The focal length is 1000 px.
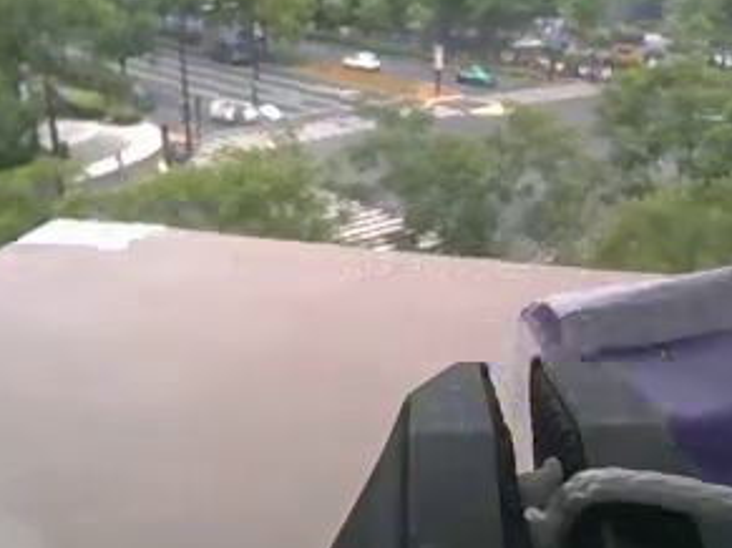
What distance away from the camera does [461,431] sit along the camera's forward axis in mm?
79

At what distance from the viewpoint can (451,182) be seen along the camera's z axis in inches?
43.46

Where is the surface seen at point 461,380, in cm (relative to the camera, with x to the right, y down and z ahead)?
(0.9, 1.0, 9.0)

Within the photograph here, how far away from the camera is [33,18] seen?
1.104 metres

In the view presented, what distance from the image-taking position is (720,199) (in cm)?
107.1

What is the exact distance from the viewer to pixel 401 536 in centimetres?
6.8

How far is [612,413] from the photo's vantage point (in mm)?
79

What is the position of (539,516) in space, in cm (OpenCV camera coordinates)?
(1.3, 1.8, 7.2)

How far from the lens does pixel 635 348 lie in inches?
11.78

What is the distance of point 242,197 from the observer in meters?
1.141

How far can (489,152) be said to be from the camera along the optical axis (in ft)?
3.568
